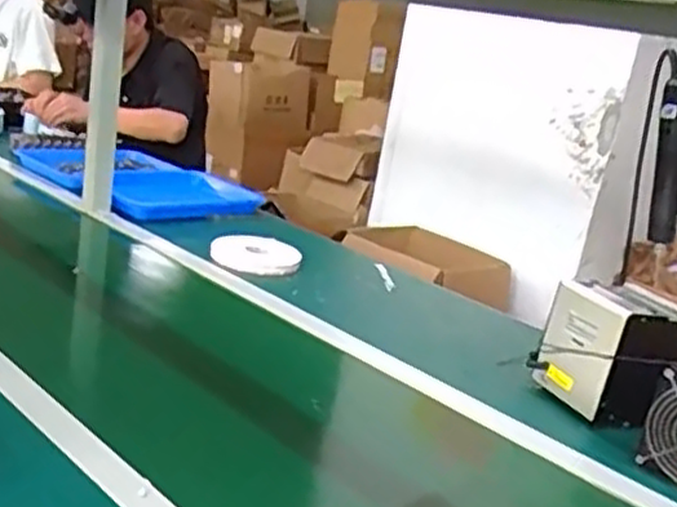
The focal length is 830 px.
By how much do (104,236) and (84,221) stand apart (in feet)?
0.163

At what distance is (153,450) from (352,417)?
0.531 meters

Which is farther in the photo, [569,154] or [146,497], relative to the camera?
[569,154]

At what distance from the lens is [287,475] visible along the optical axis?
2318 millimetres

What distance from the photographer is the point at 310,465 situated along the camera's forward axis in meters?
2.325

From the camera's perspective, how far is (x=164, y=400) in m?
1.990

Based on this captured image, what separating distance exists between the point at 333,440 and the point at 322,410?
10.2 cm

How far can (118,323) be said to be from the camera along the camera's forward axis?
5.510 feet

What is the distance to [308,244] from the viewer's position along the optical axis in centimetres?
159.2

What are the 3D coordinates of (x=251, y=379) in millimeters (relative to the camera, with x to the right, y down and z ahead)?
(-220, 319, 2064)

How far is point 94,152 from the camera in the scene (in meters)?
1.513

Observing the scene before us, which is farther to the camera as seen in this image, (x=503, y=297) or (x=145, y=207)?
(x=503, y=297)

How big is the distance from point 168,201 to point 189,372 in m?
0.469

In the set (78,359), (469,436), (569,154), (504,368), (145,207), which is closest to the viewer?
(504,368)

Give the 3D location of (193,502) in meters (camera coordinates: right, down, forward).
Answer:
(-0.397, 0.682, 2.213)

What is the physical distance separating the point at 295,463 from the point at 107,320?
0.866 m

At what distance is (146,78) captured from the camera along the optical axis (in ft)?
7.227

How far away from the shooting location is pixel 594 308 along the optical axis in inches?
39.77

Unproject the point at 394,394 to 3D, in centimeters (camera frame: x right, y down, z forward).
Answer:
(14.1, 35.4, 207.8)

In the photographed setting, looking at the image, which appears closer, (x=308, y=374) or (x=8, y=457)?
(x=8, y=457)

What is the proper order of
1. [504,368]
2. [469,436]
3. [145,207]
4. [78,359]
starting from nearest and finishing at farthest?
[504,368], [145,207], [78,359], [469,436]

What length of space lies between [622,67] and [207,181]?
1.489 metres

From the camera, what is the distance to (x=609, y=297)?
102.4cm
